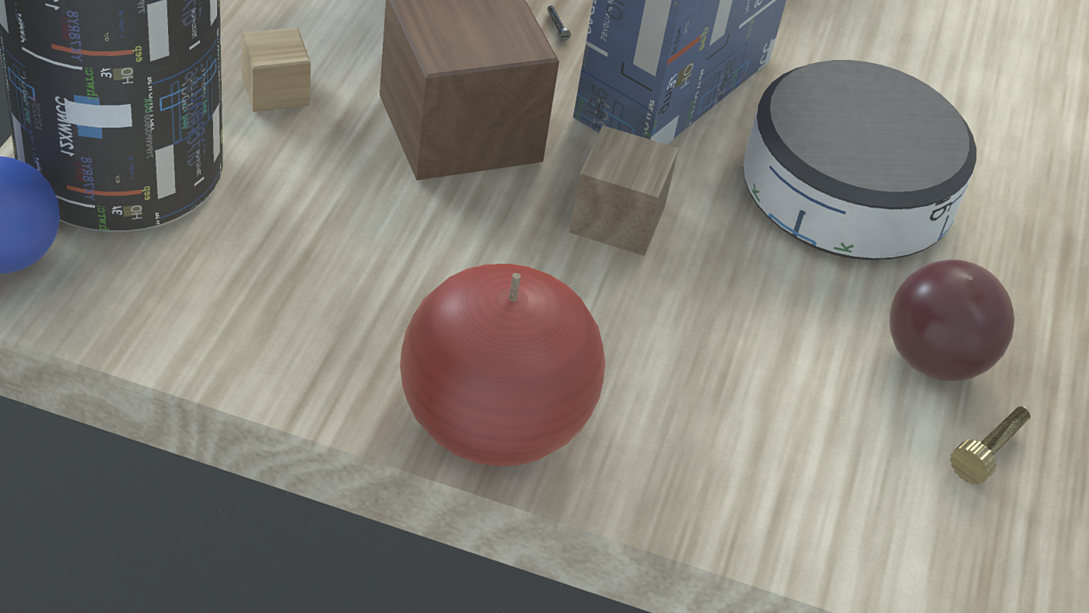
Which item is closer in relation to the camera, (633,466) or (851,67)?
(633,466)

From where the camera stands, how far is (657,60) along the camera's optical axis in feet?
2.097

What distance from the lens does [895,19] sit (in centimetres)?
76.0

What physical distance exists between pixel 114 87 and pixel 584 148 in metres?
0.194

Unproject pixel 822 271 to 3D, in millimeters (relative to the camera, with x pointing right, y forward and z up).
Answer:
(104, 641, 13)

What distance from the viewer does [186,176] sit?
60.3cm

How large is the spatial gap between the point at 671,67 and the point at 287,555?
2.927 feet

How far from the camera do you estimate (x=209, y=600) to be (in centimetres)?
140.0

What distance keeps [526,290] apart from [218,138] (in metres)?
0.151

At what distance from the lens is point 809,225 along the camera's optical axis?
2.096 ft

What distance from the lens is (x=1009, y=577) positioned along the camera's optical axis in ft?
1.811

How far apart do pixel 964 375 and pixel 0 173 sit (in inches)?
13.14

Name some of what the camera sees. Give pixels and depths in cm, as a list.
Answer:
- bolt [980,454]: 56.8 cm
- cube [623,190]: 61.7 cm

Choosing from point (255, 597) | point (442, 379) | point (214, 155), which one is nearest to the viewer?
point (442, 379)

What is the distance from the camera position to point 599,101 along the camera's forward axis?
67.0 centimetres

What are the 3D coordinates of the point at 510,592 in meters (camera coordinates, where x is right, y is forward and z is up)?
(-0.029, 1.441, -0.241)

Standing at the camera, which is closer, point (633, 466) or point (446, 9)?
point (633, 466)

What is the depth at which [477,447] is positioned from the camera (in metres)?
0.529
